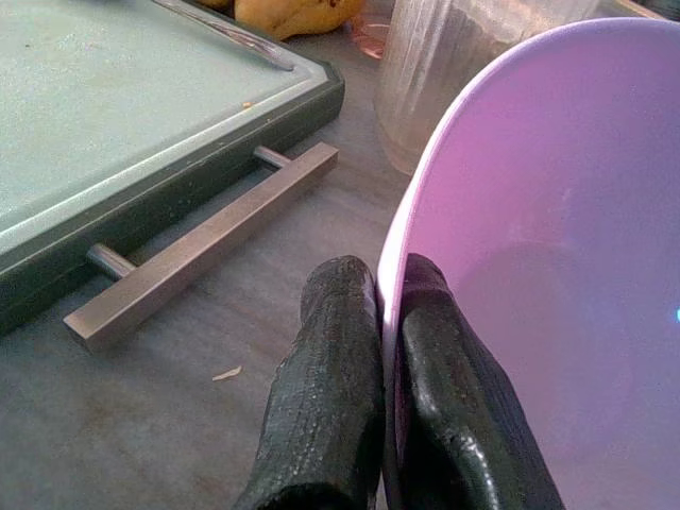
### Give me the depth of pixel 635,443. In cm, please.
13.8 centimeters

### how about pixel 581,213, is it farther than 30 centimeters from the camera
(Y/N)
N

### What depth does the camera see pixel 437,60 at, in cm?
19.9 centimeters

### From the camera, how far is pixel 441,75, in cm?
20.3 centimeters

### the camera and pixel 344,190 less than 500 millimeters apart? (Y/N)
Y

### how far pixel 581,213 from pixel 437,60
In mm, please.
101 millimeters

